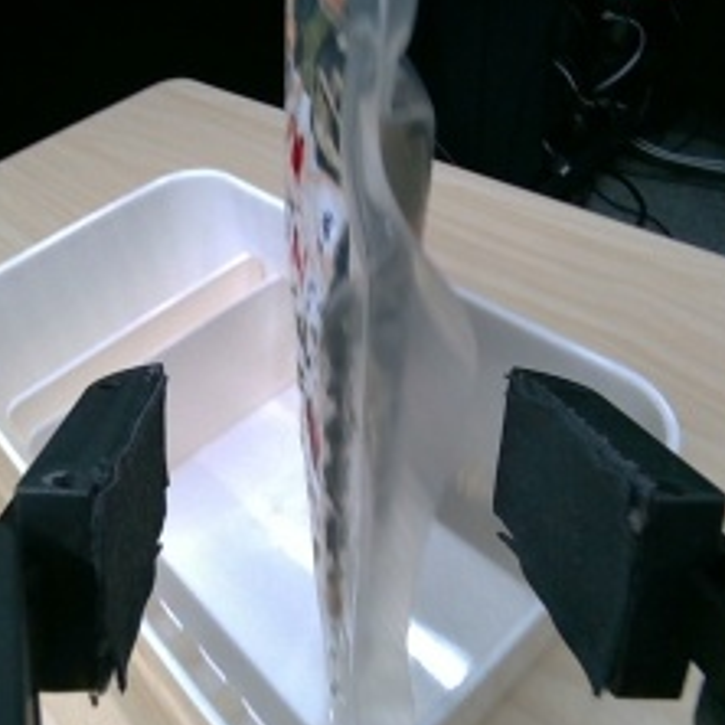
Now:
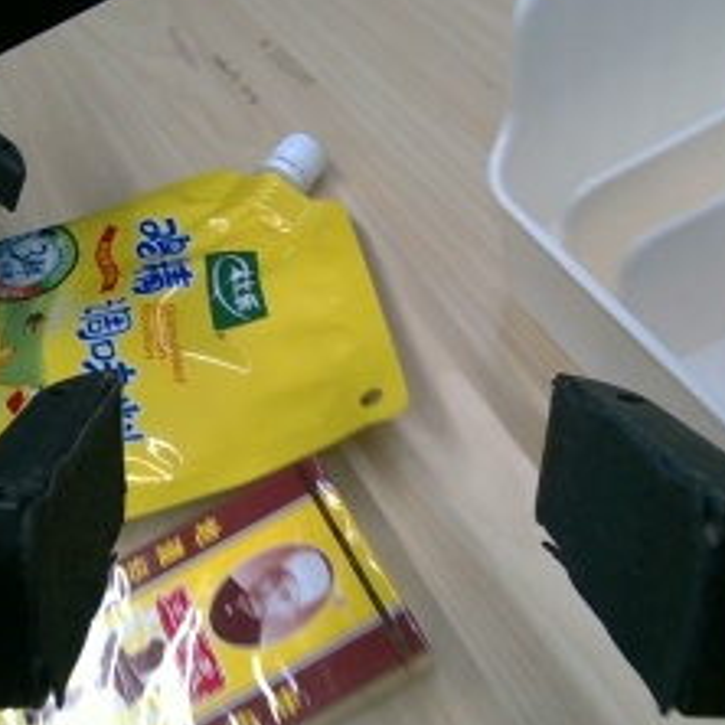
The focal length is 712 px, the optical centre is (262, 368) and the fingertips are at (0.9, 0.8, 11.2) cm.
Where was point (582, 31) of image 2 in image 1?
[21, 306]
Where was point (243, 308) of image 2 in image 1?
out of view
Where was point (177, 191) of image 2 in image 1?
out of view
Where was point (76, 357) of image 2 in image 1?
out of view
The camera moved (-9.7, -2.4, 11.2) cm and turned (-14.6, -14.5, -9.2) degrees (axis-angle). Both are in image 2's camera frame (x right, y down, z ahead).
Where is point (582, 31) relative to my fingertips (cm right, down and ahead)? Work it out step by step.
Match in image 1: (21, 306)
Lens distortion: small
Corrected for the turn = (21, 306) rotated by (14.6, 14.5, 9.2) degrees = (229, 98)
Disparity in x = 229 - 582 = -353 px
Pixels from centre = 229 - 262 = -33 px
Depth = (focal length × move right - pixels from centre × move ahead) / disparity = (712 × (-9.7) - (-33) × 11.2) / (-353) = (-6906.4 - (-369.6)) / (-353) = -6536.8 / (-353) = 18.5 cm
Right of the camera ≈ 8.4 cm
Down from the camera ≈ -8.9 cm
From the fingertips = (right, down, depth) - fingertips = (8.4, -8.9, 18.5) - (0.9, 0.8, 11.2) = (7.5, -9.7, 7.3) cm
Would closing now pinch that exact spot? no
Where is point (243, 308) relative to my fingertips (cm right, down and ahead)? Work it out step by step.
Match in image 1: out of view, so can't triangulate
Estimated depth ≈ 23.9 cm
Right of the camera = (x - centre x) × depth / focal length = (243 - 262) × 23.9 / 712 = -0.6 cm
Down from the camera = (y - centre y) × depth / focal length = (308 - 368) × 23.9 / 712 = -2.0 cm
From the fingertips = (right, down, depth) - fingertips = (-0.6, -2.0, 23.9) - (0.9, 0.8, 11.2) = (-1.5, -2.8, 12.7) cm
Would closing now pinch that exact spot? no
